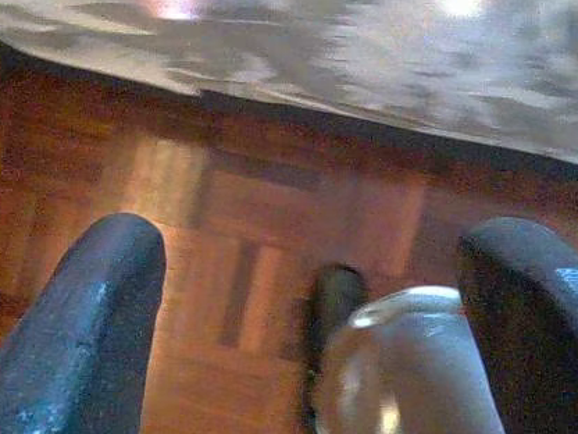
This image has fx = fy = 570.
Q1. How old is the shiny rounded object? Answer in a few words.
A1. Can't tell from the photo.

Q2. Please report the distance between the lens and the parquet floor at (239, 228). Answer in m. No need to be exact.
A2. 0.67

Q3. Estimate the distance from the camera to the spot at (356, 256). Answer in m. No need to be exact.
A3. 0.67

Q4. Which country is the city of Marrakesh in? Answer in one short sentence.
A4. Marrakesh is in Morocco.

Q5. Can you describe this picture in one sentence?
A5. Two dark gripper fingers reach over a brown wooden floor, with a shiny, rounded, silvery object near the right finger and a pale grey patterned surface across the top.

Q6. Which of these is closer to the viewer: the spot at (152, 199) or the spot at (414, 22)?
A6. spot at (414, 22)

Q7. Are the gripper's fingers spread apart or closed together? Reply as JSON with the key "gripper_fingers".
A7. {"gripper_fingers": "spread apart"}

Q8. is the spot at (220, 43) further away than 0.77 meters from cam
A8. No.

